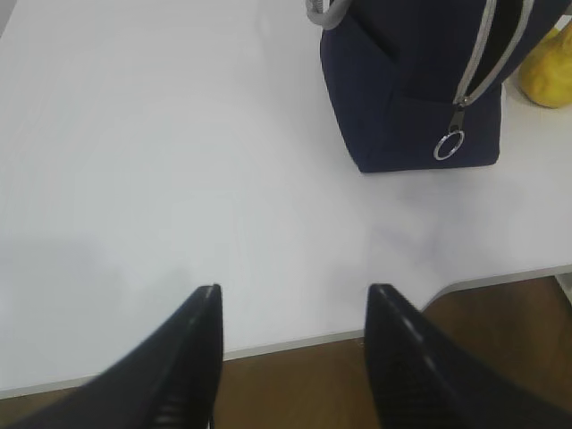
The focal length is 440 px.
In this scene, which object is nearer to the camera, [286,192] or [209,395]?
[209,395]

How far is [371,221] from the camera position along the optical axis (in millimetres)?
399

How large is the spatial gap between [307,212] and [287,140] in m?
0.09

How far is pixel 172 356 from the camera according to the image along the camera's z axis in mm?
81

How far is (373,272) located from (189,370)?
0.30m

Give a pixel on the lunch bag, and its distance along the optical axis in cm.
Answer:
[402,80], 33.9 cm

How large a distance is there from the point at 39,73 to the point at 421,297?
0.50 metres

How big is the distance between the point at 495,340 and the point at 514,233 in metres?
0.78

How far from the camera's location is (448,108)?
0.36 meters

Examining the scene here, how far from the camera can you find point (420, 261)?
37.4 cm

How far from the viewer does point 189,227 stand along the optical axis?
398 millimetres

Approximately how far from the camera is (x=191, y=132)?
471mm

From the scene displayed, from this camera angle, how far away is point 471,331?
1.06 meters

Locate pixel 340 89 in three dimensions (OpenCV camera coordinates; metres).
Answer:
(0.053, -0.106, 0.425)

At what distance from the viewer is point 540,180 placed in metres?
0.42

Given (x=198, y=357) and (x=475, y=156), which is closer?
(x=198, y=357)

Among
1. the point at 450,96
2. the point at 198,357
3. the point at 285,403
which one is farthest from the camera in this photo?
the point at 285,403

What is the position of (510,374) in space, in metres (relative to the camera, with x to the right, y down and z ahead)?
(0.506, 0.393, 0.999)
